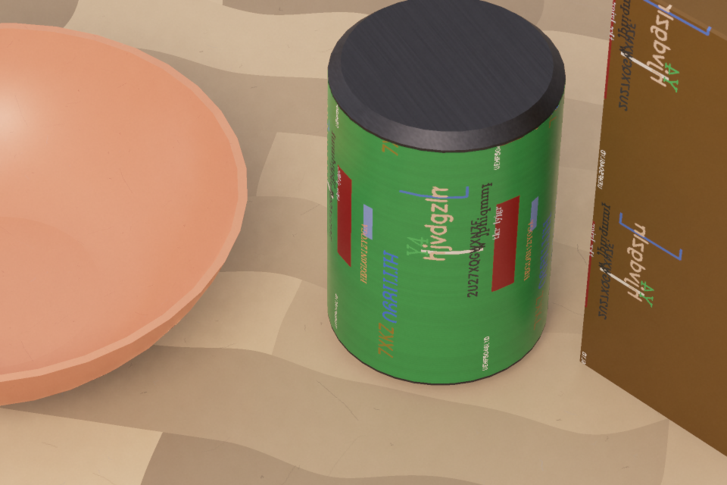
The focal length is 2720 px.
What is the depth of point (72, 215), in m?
0.95
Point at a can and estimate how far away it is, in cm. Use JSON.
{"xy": [441, 188], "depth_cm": 83.0}
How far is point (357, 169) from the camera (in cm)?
84.1
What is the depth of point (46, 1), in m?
1.04
